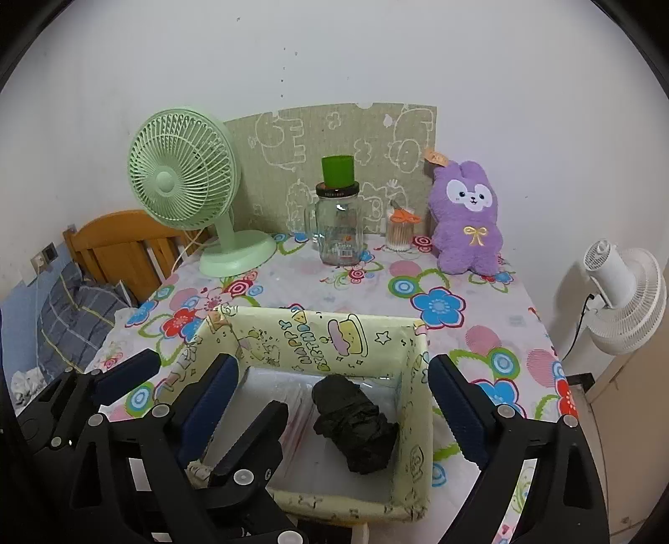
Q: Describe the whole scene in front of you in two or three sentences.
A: A table with a floral cloth stands against a white wall, with a fan, a glass jar, a small container and a plush toy along its back. A fabric-lined bin with a cartoon pattern sits nearer to me, holding a crumpled black bundle, and my gripper's black parts show at the bottom. A wooden headboard and bedding are at the left, and a white fan is at the right.
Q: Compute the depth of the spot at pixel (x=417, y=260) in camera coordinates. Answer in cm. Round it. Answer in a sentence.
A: It's roughly 46 centimetres from the lens.
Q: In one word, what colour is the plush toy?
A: Purple
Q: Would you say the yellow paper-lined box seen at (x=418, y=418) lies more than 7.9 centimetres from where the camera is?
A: yes
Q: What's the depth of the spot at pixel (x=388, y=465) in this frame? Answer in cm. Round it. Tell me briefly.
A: 18 centimetres.
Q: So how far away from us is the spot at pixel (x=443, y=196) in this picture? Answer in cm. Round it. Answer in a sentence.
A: The camera is 40 centimetres from the spot at pixel (x=443, y=196).
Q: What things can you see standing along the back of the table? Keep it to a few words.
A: Green fan, glass jar, small container, plush toy.
